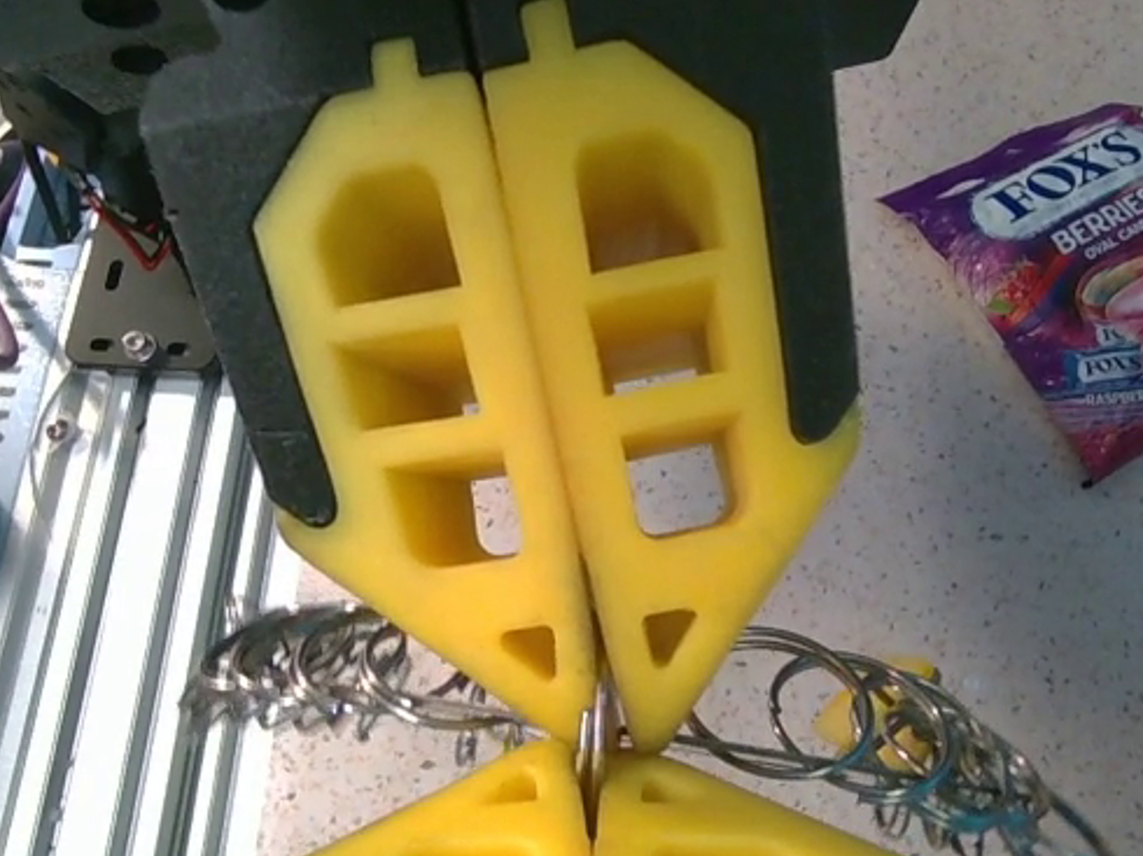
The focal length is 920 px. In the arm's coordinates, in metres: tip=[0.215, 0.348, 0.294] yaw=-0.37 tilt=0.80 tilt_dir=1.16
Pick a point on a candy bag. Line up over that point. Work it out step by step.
Candy bag: at (1104, 281)
Spot straight below the gripper: (566, 781)
Gap right in the image ≈ 0.238 m
Gap up in the image ≈ 0.206 m
Image right, in the arm's axes = (cos(yaw), sin(yaw)) = (cos(-0.37), sin(-0.37)) = (0.932, -0.362)
Image up, in the arm's axes = (-sin(yaw), cos(yaw)) = (0.362, 0.932)
Move = gap right * image right + gap up * image up = 0.238 * (0.932, -0.362) + 0.206 * (0.362, 0.932) = (0.296, 0.106) m
New position = tip + move = (0.215, 0.348) + (0.296, 0.106) = (0.511, 0.454) m
Distance to move = sqrt(0.296^2 + 0.106^2) = 0.314 m
Already lined up (within 0.02 m)? 0.314 >= 0.02, so no
